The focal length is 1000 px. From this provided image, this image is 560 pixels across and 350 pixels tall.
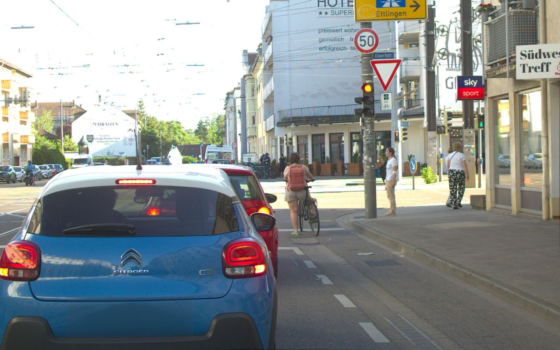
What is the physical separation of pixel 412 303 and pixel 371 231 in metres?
9.52

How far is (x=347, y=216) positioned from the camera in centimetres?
2534

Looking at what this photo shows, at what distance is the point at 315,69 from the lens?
242 feet

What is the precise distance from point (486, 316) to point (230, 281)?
468 cm

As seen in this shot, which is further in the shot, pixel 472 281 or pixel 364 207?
pixel 364 207

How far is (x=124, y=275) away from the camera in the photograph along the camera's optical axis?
18.2 feet

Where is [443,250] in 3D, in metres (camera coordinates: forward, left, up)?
(14.75, -2.44, -1.17)

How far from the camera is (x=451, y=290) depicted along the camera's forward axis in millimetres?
11449

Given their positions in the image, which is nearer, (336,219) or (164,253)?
(164,253)

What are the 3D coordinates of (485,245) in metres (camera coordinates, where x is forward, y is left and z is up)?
(15.19, -3.16, -1.12)

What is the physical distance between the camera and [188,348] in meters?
5.47

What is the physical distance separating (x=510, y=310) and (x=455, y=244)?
18.9 feet

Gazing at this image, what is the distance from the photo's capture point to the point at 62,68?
1627 inches

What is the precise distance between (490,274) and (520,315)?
2.30 m

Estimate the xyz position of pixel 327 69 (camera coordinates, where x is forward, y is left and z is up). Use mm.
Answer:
(73970, -3652, 7481)

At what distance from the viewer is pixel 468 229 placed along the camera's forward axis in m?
18.1

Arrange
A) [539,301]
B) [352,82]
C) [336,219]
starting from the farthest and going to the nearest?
[352,82], [336,219], [539,301]

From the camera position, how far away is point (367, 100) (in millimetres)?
74326

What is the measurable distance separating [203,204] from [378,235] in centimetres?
1368

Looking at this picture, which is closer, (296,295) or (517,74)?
(296,295)

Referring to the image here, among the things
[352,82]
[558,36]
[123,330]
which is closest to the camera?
[123,330]

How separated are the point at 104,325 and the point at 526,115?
16805 millimetres

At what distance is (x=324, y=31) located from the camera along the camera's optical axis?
73.9 meters
